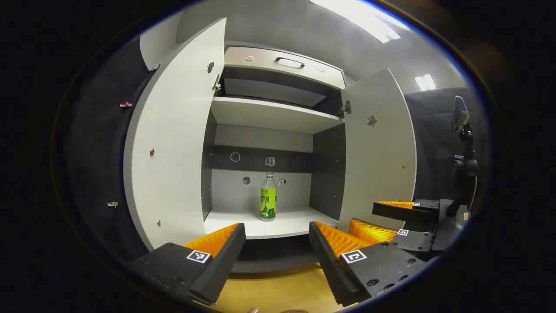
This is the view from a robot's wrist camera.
In camera coordinates, the spot at 267,82 has a depth of 0.479 meters.
In camera coordinates, the spot at 216,248 has a depth of 0.090 meters.
In camera coordinates, the spot at 203,74 has a depth of 0.217 meters.
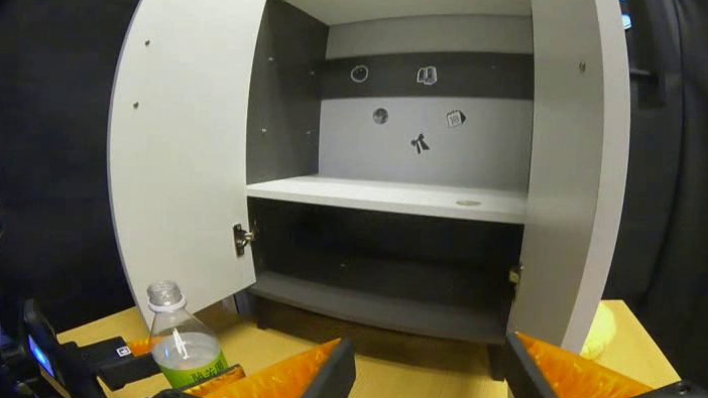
In camera coordinates, the spot at 498,152 has a depth of 0.586 meters.
In camera coordinates, the spot at 207,180 has a depth of 0.483 meters.
In camera coordinates, the spot at 622,292 has a depth of 0.822 meters.
